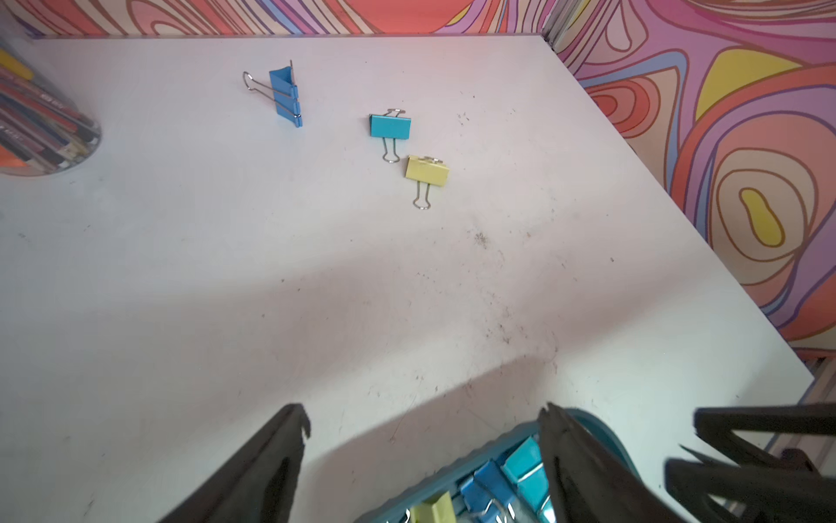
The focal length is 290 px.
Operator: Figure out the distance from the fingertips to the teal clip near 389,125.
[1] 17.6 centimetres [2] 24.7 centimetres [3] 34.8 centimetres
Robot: [3]
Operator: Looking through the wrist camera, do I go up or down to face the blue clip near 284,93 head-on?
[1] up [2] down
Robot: [1]
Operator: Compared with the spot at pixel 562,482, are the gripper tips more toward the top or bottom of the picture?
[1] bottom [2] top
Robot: [2]
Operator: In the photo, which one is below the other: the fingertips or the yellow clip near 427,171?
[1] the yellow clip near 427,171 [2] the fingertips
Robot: [2]
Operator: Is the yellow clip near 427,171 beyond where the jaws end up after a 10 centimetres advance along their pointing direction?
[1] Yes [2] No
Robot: [1]
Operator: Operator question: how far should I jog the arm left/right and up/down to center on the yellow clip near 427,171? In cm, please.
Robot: right 1.0 centimetres; up 1.4 centimetres
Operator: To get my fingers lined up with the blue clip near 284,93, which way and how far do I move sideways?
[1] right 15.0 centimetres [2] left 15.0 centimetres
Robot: [2]
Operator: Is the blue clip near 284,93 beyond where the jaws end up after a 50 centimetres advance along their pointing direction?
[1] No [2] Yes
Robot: [1]
